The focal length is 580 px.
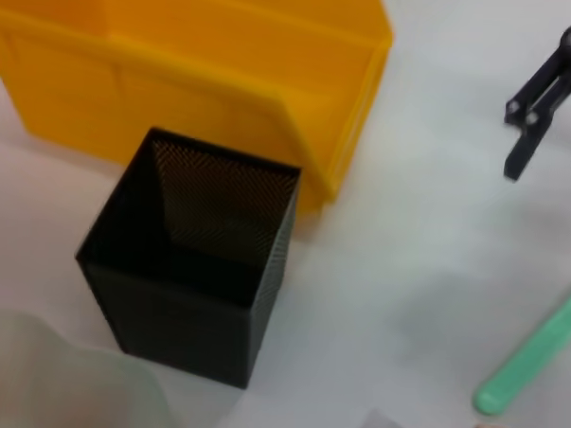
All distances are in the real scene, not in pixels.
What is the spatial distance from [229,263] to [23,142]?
16.9 centimetres

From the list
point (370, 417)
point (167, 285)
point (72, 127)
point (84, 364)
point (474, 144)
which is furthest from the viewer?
point (474, 144)

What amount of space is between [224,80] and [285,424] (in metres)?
0.176

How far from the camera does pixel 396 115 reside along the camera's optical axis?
432 mm

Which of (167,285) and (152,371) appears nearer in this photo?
(167,285)

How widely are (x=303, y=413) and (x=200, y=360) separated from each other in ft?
0.206

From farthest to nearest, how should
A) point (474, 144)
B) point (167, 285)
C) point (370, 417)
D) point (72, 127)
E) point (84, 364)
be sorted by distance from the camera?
point (474, 144), point (72, 127), point (370, 417), point (84, 364), point (167, 285)

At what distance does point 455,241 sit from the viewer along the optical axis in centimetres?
37.2

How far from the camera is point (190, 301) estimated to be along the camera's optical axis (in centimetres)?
22.6

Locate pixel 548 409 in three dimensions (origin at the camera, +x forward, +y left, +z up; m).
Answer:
(0.314, -0.142, -0.105)

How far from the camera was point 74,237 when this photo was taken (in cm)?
35.2

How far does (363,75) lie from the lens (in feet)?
1.258

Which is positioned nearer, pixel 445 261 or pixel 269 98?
pixel 269 98

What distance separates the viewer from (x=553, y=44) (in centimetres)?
49.2

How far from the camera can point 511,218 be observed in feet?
1.269

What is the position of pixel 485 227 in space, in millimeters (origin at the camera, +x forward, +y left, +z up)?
(381, -130, -9)

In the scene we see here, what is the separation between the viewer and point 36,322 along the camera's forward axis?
0.262 metres

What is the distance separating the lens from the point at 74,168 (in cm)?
38.1

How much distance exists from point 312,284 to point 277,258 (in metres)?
0.086

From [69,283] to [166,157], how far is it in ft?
0.369

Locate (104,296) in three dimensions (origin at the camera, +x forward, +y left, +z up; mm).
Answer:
(247, 77, -36)

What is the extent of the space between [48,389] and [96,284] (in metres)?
0.067

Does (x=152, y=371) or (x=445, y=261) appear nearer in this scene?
(x=152, y=371)
